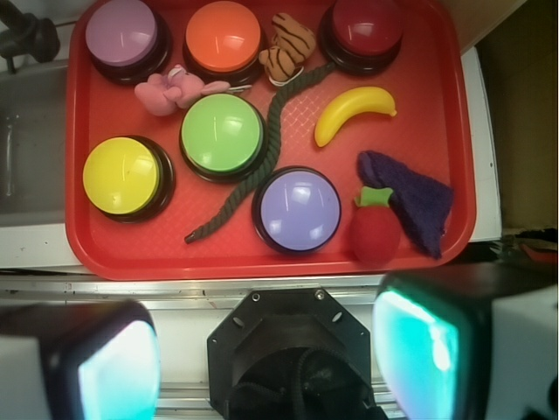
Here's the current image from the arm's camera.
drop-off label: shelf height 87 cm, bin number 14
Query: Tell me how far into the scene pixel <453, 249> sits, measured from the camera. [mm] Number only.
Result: 275
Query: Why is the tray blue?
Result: The tray is actually red, not blue.
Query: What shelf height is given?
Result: The shelf height given is 87 cm.
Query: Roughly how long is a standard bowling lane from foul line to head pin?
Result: It is about 18 metres, or 60 feet, long.
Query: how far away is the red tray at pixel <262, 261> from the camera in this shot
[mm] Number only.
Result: 276
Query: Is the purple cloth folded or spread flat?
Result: Folded
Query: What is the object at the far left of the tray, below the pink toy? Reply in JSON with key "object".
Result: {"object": "yellow button"}
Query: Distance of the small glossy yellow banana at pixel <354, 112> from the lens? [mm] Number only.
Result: 272
